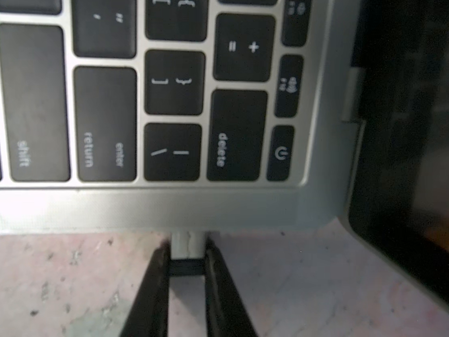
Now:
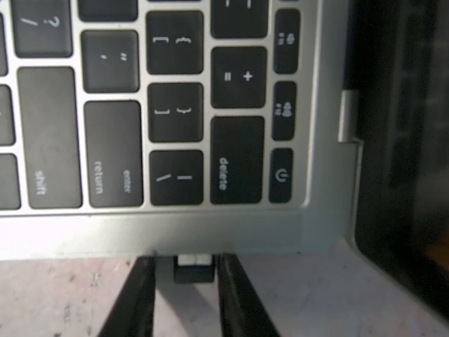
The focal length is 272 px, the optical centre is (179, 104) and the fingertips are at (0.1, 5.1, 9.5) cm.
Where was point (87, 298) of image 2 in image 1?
[66, 276]
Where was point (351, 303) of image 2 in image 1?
[330, 282]
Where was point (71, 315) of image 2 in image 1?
[49, 293]
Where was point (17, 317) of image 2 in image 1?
out of view
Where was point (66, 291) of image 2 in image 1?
[44, 269]
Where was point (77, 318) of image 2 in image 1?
[55, 296]
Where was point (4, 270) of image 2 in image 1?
out of view
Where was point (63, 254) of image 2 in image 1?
[48, 229]
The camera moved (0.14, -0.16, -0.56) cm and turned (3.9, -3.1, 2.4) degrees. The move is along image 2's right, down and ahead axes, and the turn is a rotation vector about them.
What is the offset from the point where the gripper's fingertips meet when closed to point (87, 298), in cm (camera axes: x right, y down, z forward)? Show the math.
Same point in image 1: (66, 276)
Lens distortion: small
Corrected for the turn = (66, 276) rotated by (-3.9, 3.1, -2.4) degrees = (86, 304)
Shift in y = 304 - 298 = 6 px, too small to triangulate
Depth ~ 9.9 cm
Right of the camera ~ -3.4 cm
Down from the camera ~ 6.6 cm
From the fingertips = (right, down, depth) - fingertips = (-3.4, 6.6, 9.9) - (0.1, 5.1, 9.5) = (-3.5, 1.5, 0.4) cm
Between the fingers? maybe
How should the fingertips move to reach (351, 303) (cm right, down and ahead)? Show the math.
Same point in image 1: (330, 282)
Lens distortion: small, but non-square pixels can throw off triangulation
Depth ~ 10.4 cm
Right of the camera ~ 6.6 cm
Down from the camera ~ 7.1 cm
From the fingertips = (right, down, depth) - fingertips = (6.6, 7.1, 10.4) - (0.1, 5.1, 9.5) = (6.5, 2.0, 0.9) cm
Between the fingers? no
